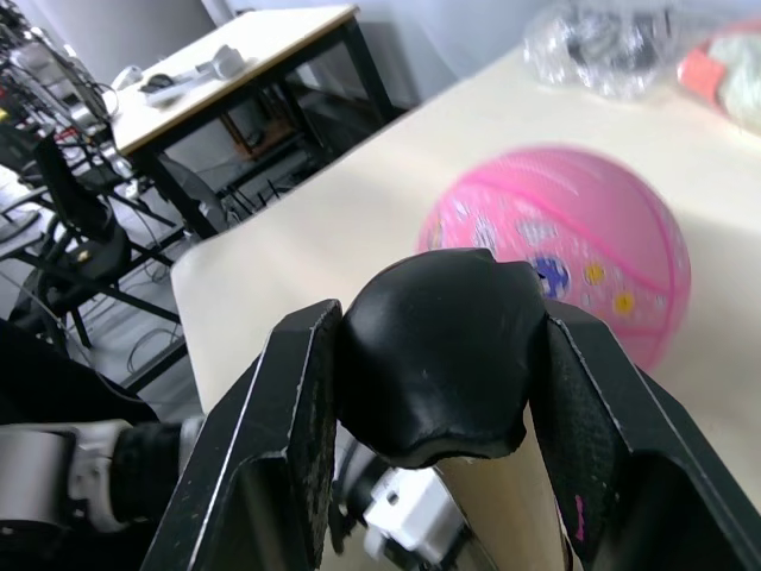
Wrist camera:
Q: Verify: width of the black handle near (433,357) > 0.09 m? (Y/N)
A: N
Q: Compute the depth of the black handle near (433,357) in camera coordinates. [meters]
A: 0.077 m
